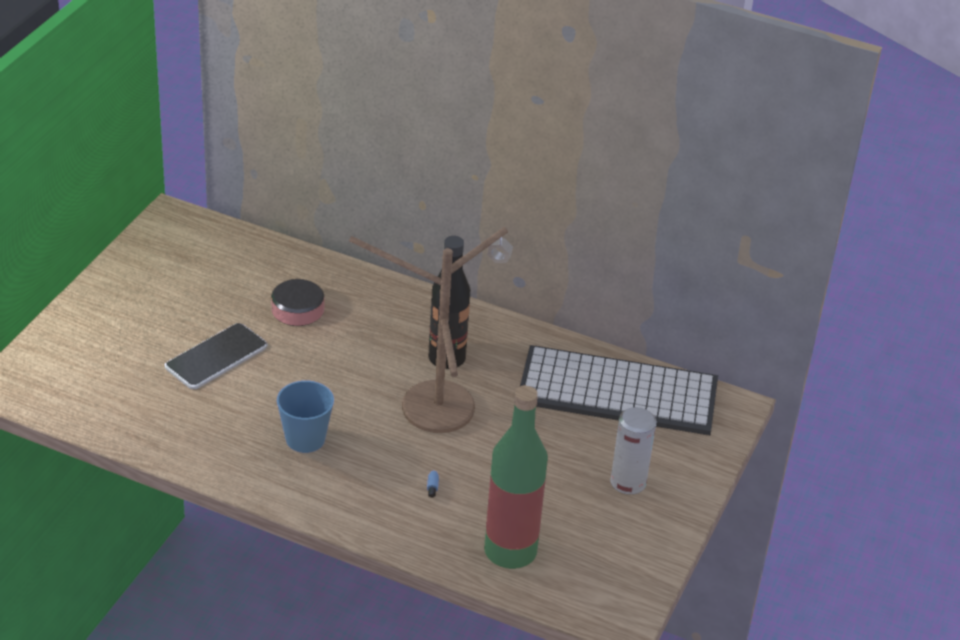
Tell me the distance from the camera to the plug at (432, 484). [cm] Say it as you would aloud. -> two hundred seventy-nine centimetres
Depth of the nut at (500, 256) from the viewer? [cm] Say it as you would aloud. -> two hundred eighty-three centimetres
Out of the keyboard at (620, 388) and the spot at (927, 68), which one is the farther away? -> the spot at (927, 68)
depth of the can at (297, 302)
[cm] Say it as you would aloud. -> three hundred five centimetres
what is distance of the spot at (215, 305) to the camera
[cm] Say it as you would aloud. -> three hundred nine centimetres
Please report the distance between the lens and the spot at (582, 162). [cm] Say it as you would aloud. -> three hundred eleven centimetres
So how far away from us is the spot at (797, 438) in this picture? [cm] Say it as you would aloud. -> four hundred thirteen centimetres
